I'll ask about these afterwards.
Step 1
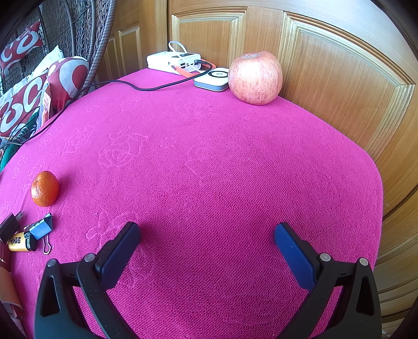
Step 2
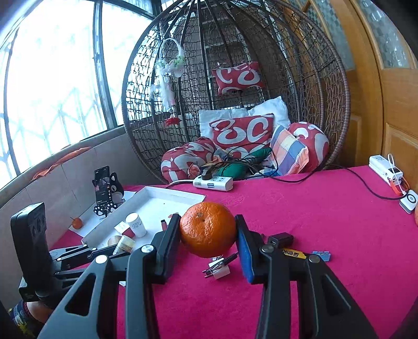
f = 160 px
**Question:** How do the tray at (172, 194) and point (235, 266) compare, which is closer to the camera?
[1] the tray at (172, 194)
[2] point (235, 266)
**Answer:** 2

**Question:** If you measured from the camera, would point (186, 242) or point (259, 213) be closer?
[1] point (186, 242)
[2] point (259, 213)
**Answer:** 1

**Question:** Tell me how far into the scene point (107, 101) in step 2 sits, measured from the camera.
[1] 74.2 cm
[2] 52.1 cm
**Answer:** 1

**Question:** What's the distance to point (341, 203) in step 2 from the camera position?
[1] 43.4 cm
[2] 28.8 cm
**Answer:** 2

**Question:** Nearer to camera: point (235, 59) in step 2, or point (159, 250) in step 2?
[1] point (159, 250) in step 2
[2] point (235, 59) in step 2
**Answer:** 1

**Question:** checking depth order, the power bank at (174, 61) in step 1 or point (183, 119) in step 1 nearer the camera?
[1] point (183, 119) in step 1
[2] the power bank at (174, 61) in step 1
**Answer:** 1

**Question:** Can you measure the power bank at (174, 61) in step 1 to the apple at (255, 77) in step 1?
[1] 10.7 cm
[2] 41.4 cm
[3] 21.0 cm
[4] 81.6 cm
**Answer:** 3

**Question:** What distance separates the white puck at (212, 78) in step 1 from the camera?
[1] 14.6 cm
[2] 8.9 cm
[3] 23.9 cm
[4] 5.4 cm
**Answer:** 3

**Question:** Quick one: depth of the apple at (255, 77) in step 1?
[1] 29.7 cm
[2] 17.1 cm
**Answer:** 2

